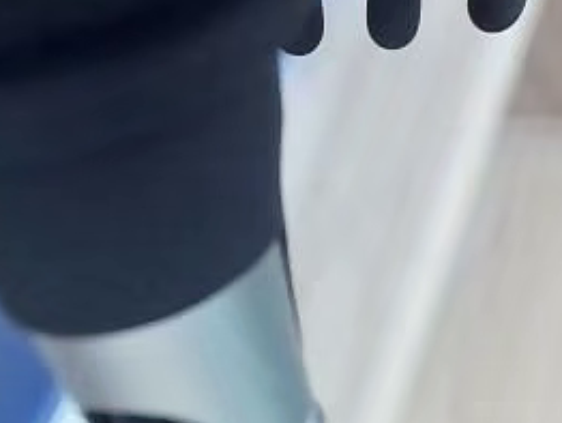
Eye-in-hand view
Operator: Identify the one closer to the camera: the point at [505, 61] or the point at [48, 97]. Reply in plain English.
Robot: The point at [48, 97] is closest.
Operator: how far apart the point at [505, 61] and the point at [48, 97]
Reply in plain English.
Robot: It comes to 220 millimetres.
Operator: how far apart the point at [146, 391] and the point at [554, 121]
Reply in plain English.
Robot: roughly 659 millimetres
Operator: closer one? the point at [554, 121] / the point at [470, 110]
Reply in plain English.
Robot: The point at [470, 110] is closer to the camera.
